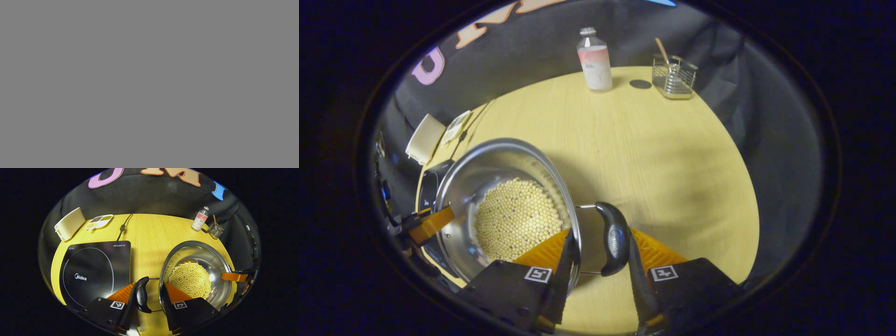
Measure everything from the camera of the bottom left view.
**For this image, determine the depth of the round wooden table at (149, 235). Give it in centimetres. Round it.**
28 centimetres

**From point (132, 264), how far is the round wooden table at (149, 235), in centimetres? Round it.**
15 centimetres

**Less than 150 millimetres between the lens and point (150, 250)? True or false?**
False

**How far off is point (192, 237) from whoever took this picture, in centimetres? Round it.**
31 centimetres

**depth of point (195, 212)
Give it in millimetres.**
375 millimetres

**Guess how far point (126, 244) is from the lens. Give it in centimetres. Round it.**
19 centimetres

